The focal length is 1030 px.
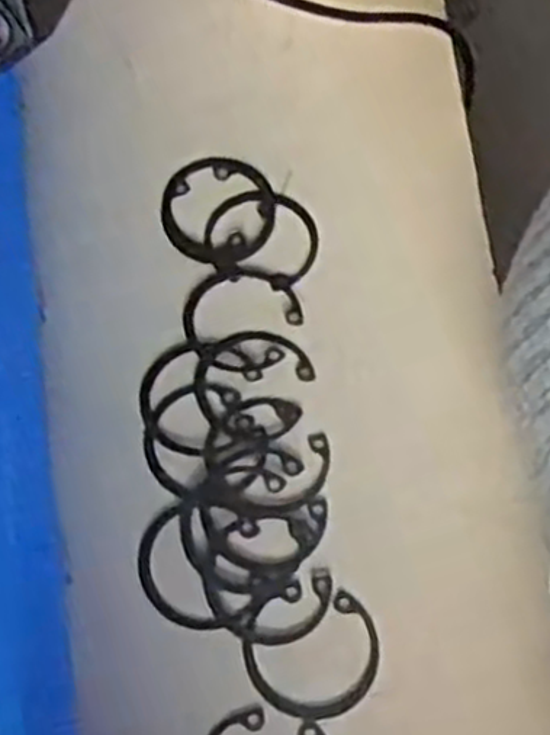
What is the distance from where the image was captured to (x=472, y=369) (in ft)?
1.023

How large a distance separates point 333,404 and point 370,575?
0.052 m

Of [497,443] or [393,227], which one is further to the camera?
[393,227]

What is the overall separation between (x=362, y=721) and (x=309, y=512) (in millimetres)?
57

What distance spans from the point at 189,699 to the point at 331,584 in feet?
0.163

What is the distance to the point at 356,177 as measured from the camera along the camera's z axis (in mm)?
343

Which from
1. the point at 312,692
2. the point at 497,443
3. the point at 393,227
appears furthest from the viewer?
the point at 393,227

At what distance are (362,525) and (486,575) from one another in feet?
0.118

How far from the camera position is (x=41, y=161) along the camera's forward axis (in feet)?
1.083

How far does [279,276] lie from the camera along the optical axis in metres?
0.325

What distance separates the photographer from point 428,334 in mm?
318

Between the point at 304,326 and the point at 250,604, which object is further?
the point at 304,326

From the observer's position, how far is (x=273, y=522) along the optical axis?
290 mm

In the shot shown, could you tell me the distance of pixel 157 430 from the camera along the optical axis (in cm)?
30.1

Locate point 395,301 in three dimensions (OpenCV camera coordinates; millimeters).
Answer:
(37, -21, 324)

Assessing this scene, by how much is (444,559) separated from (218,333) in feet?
0.309

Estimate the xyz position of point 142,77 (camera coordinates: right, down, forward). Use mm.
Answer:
(-45, -99, 347)

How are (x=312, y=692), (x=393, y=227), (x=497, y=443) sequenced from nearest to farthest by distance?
(x=312, y=692)
(x=497, y=443)
(x=393, y=227)

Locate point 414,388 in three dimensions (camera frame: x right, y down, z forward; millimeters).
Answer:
(41, 6, 311)

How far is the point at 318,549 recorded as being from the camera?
0.949 feet

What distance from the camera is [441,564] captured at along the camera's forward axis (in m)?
0.289

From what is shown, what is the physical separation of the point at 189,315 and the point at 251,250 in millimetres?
30
